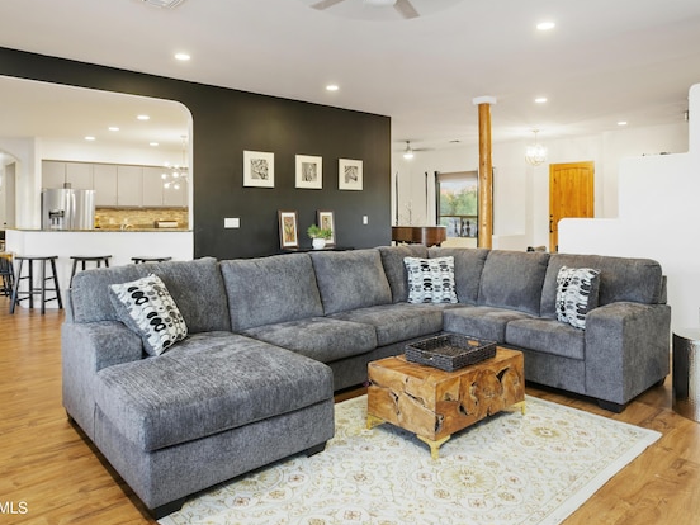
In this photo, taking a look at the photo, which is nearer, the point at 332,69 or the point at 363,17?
the point at 363,17

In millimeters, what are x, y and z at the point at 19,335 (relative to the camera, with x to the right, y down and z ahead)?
(-3288, 725, 5085)

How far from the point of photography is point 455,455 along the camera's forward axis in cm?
255

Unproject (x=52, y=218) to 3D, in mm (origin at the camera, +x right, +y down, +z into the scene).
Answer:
(-4388, -645, 7543)

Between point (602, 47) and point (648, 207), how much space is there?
1.52 metres

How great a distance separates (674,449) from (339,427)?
1717 mm

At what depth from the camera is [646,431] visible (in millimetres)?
2846

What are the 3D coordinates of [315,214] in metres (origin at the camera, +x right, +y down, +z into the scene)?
(-0.47, -0.64, 6.95)

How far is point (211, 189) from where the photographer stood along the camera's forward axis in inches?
232

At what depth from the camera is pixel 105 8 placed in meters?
3.58

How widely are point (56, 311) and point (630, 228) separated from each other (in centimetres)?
668

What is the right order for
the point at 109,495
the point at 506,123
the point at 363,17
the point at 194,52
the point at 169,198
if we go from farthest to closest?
1. the point at 169,198
2. the point at 506,123
3. the point at 194,52
4. the point at 363,17
5. the point at 109,495

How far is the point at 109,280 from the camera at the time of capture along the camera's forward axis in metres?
2.91

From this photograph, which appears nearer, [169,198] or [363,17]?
[363,17]

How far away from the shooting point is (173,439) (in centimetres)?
201

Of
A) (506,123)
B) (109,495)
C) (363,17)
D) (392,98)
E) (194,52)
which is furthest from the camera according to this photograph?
(506,123)

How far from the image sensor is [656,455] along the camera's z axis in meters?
2.57

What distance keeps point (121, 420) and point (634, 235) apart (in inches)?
188

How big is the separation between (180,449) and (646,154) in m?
9.23

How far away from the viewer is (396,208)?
1270 cm

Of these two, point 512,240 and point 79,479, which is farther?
point 512,240

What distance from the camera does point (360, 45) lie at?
441cm

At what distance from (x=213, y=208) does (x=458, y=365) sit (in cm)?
407
